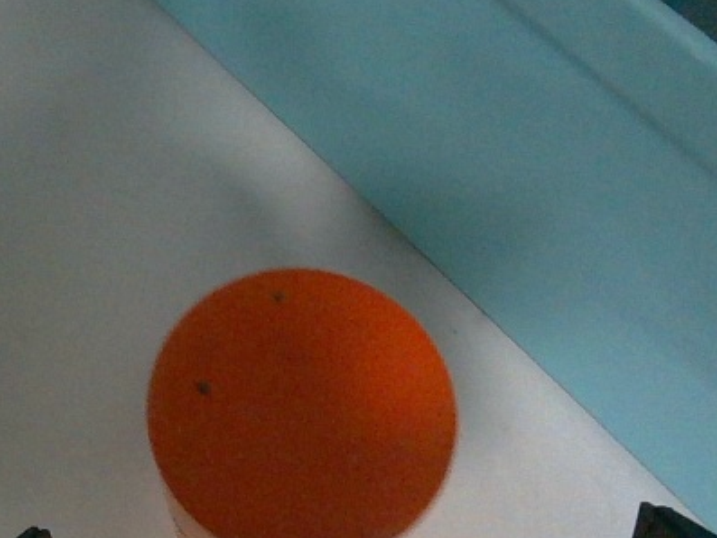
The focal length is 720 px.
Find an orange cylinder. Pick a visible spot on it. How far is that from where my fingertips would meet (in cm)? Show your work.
Where the fingertips would meet: pixel (313, 535), depth ≈ 10.0 cm
Orange cylinder: pixel (302, 414), depth ≈ 10.3 cm
Ahead = object depth - fingertip depth = 10.3 - 10.0 = 0.3 cm
Right of the fingertips ≈ -0.1 cm
Down from the fingertips ≈ -1.7 cm
Distance = √(ahead² + right² + down²) = √(0.3² + (-0.1)² + (-1.7)²) = 1.7 cm
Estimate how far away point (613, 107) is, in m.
0.122
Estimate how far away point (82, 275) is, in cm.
20.0
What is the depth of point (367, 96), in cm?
17.6
